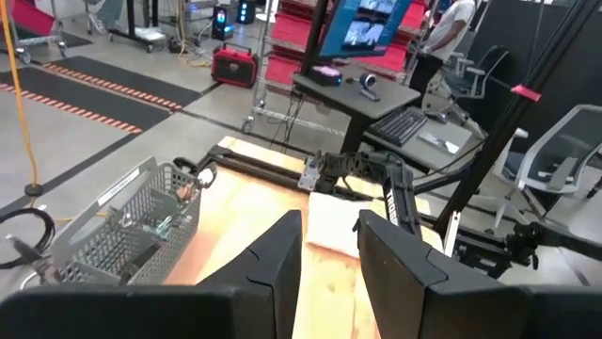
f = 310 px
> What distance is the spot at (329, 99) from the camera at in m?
~1.28 m
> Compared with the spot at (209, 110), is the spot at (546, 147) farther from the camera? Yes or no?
no
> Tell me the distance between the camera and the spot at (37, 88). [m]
~2.52 m
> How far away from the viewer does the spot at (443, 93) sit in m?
~4.70 m
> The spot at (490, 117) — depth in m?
~4.03 m
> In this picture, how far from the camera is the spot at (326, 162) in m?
~0.82 m
